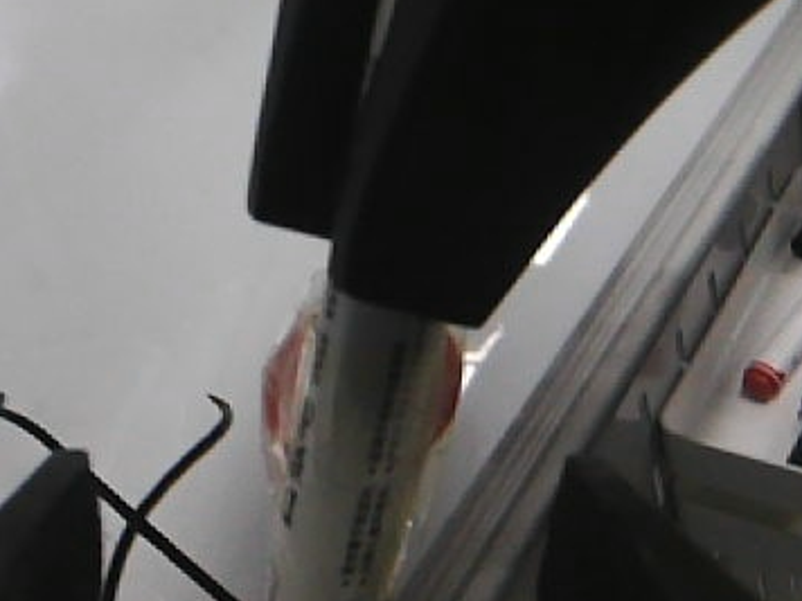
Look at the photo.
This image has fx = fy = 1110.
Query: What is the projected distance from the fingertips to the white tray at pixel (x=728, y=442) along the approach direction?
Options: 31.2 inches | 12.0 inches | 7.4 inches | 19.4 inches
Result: 12.0 inches
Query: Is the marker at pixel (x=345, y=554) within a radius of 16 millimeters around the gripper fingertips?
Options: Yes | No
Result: No
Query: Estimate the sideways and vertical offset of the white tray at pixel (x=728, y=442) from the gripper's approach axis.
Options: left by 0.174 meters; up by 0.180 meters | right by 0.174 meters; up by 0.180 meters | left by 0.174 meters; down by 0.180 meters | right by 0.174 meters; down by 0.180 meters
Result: right by 0.174 meters; down by 0.180 meters
